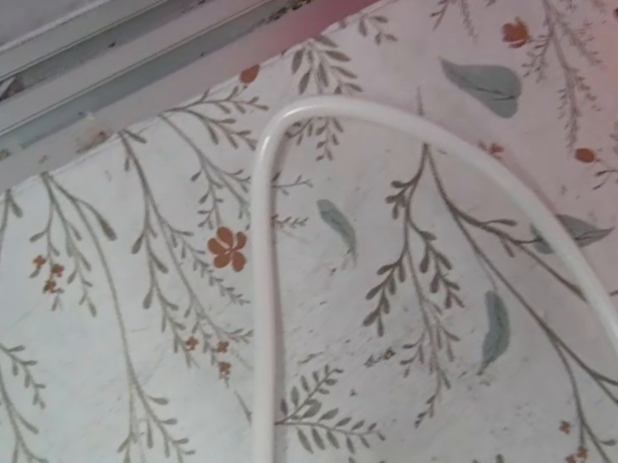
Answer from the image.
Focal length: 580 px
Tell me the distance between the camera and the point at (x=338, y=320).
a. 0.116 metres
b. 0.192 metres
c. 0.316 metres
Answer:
b
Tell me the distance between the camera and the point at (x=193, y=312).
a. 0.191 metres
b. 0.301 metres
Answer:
a
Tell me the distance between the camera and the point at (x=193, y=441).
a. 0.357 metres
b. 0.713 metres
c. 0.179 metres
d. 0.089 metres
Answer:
c
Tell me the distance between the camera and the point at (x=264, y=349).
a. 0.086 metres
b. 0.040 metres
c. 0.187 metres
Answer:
c
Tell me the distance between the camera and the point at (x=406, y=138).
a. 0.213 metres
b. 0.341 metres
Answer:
a
